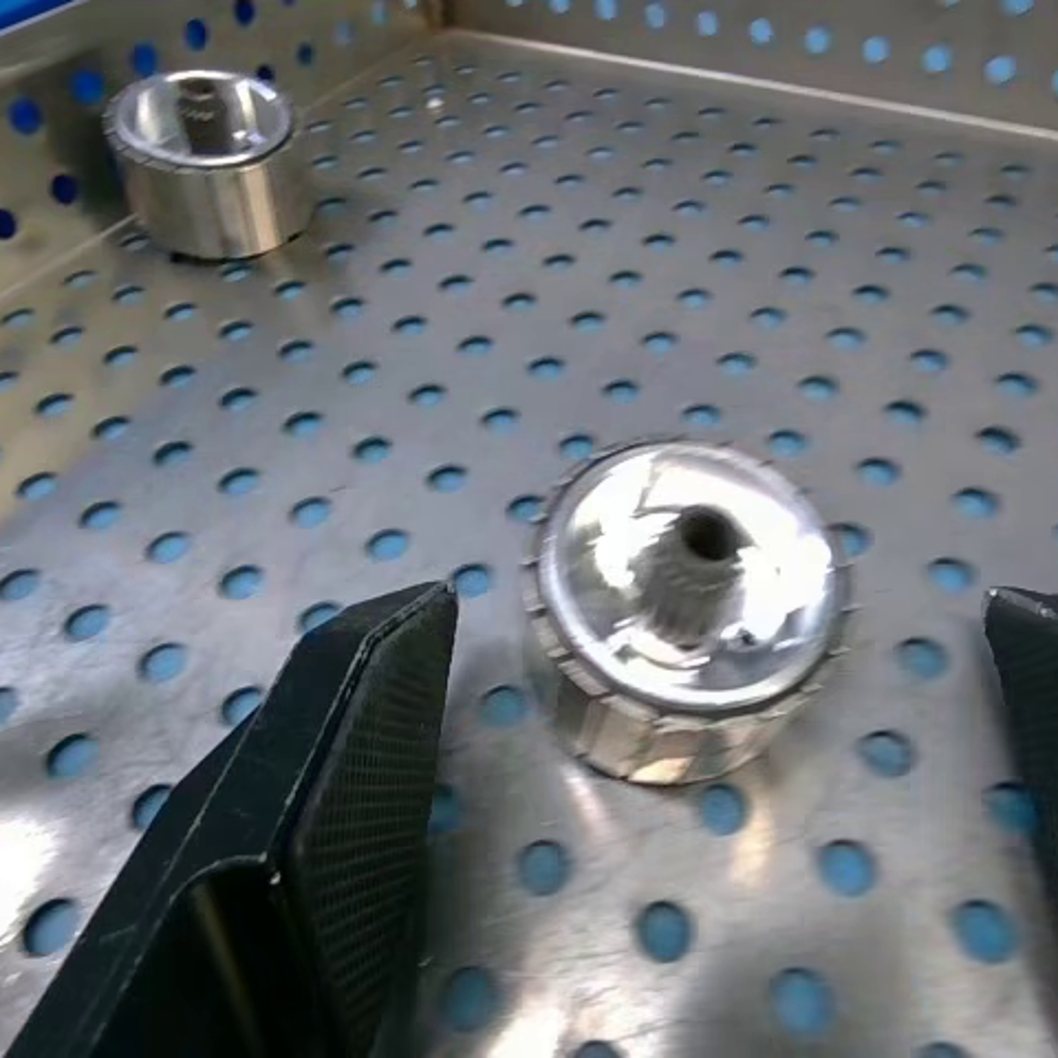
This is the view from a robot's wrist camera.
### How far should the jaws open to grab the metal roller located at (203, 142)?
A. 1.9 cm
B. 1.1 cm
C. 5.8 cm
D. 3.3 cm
D

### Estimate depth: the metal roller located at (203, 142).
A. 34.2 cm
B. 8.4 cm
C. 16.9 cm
C

